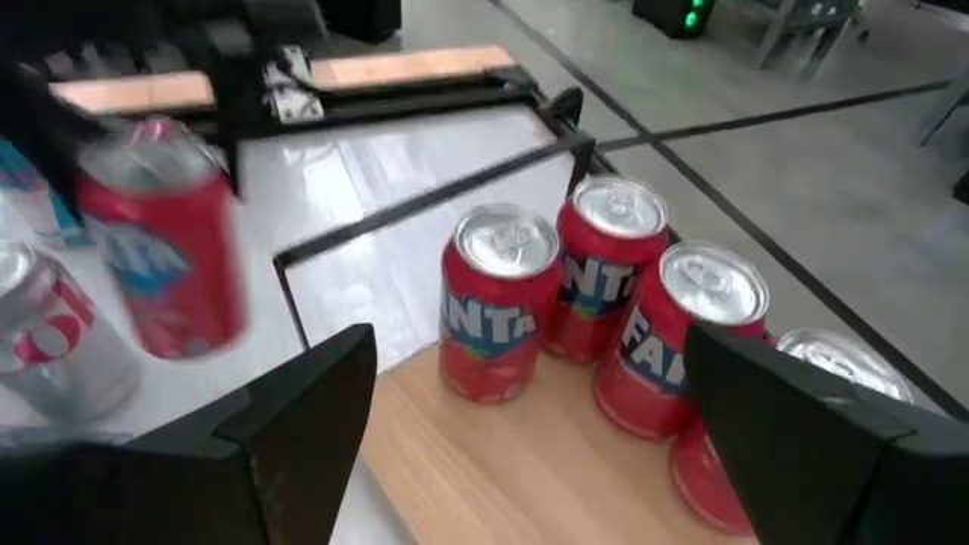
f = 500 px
Tap the red Fanta can located at 500,259 on its side nearest the silver can located at 828,350. Does it scoot right or left as the camera sees it?
Answer: left
If the red Fanta can located at 500,259 and the silver can located at 828,350 are sorted by x with reverse=False, which ends up last, the red Fanta can located at 500,259 or the silver can located at 828,350?
Answer: the silver can
